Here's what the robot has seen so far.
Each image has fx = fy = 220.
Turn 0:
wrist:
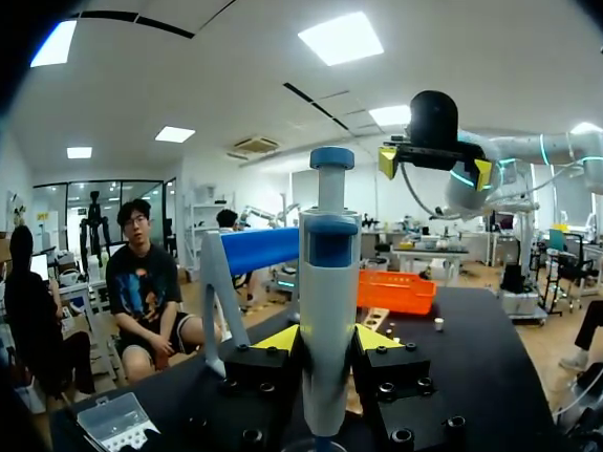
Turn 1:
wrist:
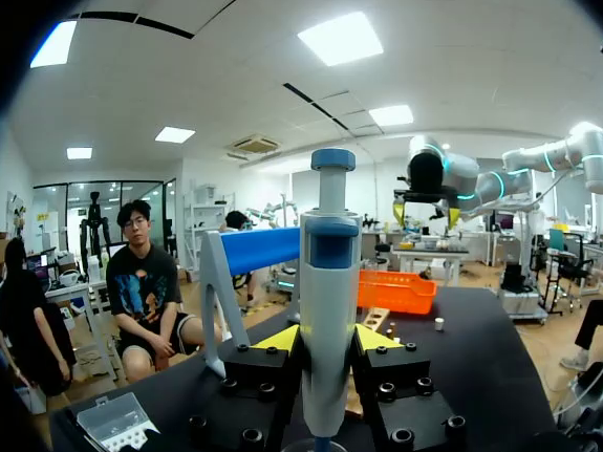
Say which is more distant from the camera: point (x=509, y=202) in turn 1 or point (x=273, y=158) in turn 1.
point (x=273, y=158) in turn 1
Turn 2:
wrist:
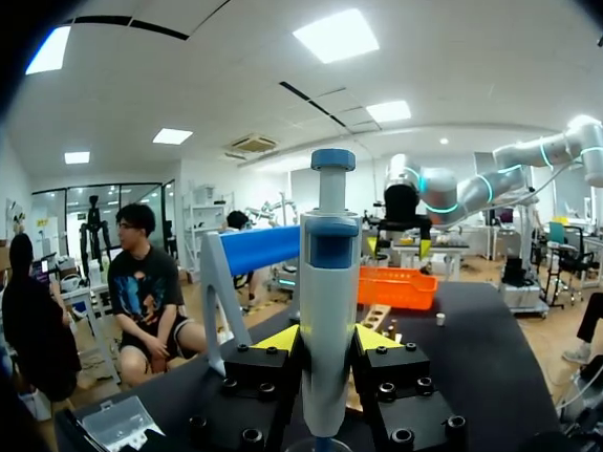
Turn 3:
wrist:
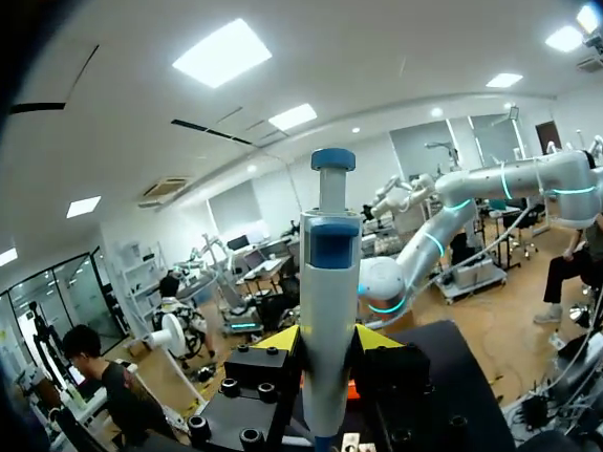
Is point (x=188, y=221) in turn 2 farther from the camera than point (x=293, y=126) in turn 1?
yes
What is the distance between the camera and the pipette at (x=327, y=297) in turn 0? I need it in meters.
0.09 m
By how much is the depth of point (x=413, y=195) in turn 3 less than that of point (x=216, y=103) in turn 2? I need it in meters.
0.84 m
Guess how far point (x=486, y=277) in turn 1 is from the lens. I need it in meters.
2.72 m
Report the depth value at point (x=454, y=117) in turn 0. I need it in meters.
0.22 m
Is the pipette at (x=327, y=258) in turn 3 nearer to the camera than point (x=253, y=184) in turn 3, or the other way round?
the pipette at (x=327, y=258) in turn 3
